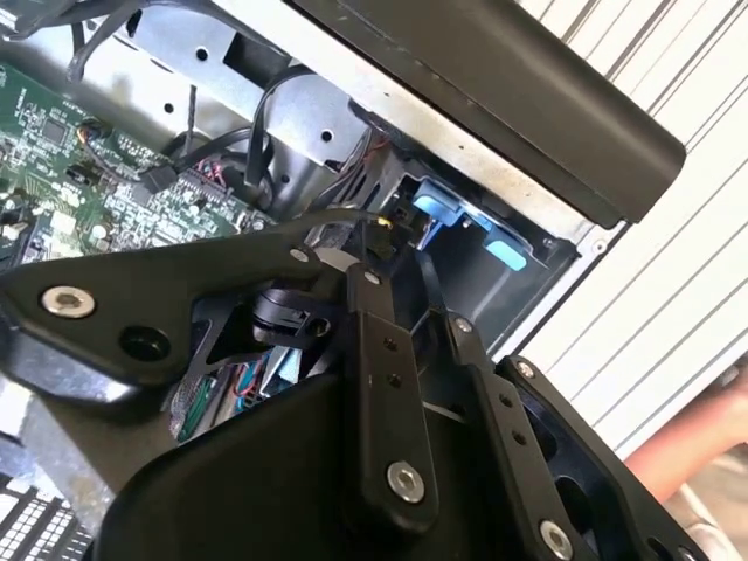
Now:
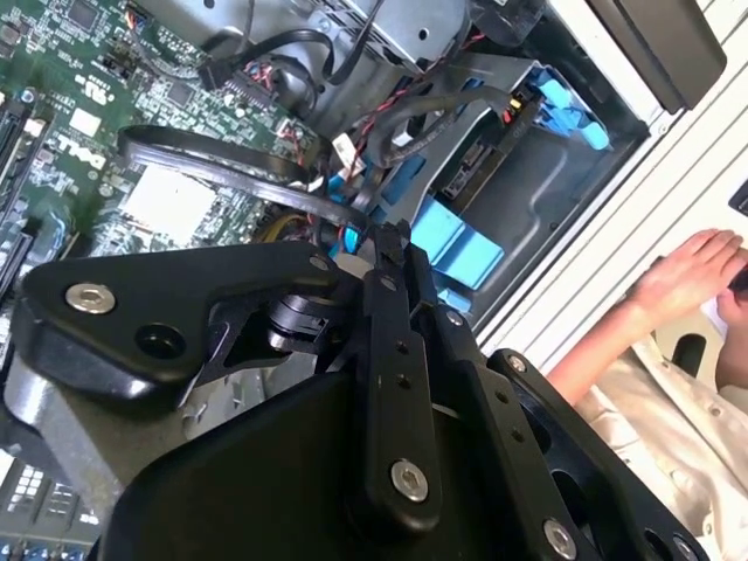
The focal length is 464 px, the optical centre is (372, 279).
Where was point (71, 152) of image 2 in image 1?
[54, 249]
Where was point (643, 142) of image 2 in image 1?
[574, 261]
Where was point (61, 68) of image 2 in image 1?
[40, 178]
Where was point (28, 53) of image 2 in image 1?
[13, 167]
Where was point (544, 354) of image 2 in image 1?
hidden
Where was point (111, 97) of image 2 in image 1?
[83, 200]
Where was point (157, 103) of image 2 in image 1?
[123, 203]
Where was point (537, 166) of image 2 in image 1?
[488, 271]
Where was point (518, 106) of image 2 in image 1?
[389, 228]
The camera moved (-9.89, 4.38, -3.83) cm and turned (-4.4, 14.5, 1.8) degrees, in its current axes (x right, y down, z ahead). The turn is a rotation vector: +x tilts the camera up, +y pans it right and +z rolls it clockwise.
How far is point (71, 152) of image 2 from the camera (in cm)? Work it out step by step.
Same point in image 1: (54, 249)
Lens distortion: small
Without the rotation = (54, 249) rotated by (4.4, -14.5, -1.8) degrees = (-166, 215)
Parallax in x = -166 - 71 = -237 px
Pixels from centre = -166 - 372 = -538 px
Depth = (focal length * move right - pixels from centre * move ahead) / parallax = (464 * (-9.89) - (-538) * (-3.83)) / (-237) = (-4588.96 - 2060.54) / (-237) = -6649.5 / (-237) = 28.1 cm
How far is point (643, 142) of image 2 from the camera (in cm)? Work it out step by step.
Same point in image 1: (574, 261)
Lens distortion: small
Without the rotation = (574, 261) rotated by (4.4, -14.5, -1.8) degrees = (445, 223)
Parallax in x = 445 - 643 = -198 px
Pixels from centre = 445 - 372 = 73 px
Depth = (focal length * move right - pixels from centre * move ahead) / parallax = (464 * (-9.89) - 73 * (-3.83)) / (-198) = (-4588.96 - (-279.59)) / (-198) = -4309.37 / (-198) = 21.8 cm
